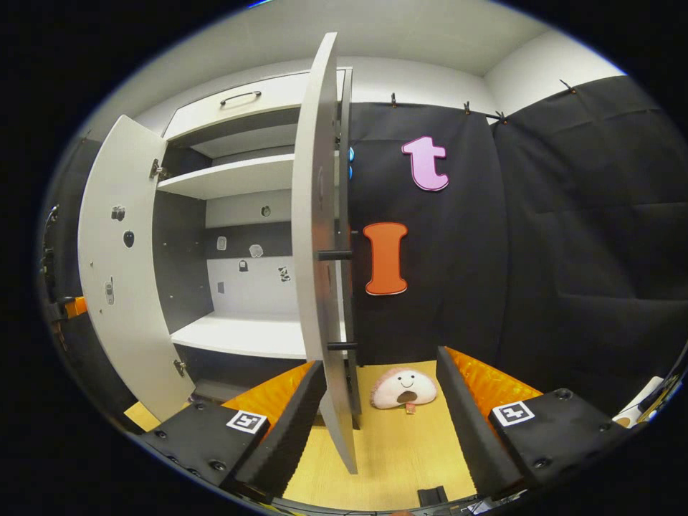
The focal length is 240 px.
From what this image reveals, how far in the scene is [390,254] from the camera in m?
0.816

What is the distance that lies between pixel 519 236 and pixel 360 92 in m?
1.030

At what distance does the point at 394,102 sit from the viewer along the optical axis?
790mm

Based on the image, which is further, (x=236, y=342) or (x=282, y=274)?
(x=282, y=274)

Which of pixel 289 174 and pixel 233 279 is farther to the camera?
pixel 233 279

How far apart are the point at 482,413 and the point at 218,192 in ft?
2.438

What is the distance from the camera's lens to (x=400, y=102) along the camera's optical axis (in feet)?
2.641

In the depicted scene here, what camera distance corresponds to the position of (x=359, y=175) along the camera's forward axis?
2.641 feet

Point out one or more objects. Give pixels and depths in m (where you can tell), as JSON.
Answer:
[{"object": "wooden floor", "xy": [396, 451]}, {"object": "pink plush toy", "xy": [403, 388], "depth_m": 0.548}]

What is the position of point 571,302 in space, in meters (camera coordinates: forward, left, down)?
(0.475, -0.761, 0.171)

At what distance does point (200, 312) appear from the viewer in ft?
1.986

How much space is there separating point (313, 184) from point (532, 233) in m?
0.888

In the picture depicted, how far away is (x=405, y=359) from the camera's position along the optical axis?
2.713 ft

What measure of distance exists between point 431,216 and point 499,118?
0.749 meters

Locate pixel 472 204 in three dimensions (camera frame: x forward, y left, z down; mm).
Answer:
(772, -493, -243)

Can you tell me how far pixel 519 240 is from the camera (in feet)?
2.361

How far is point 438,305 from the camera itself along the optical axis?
2.643 ft

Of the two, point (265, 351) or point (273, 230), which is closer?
point (265, 351)
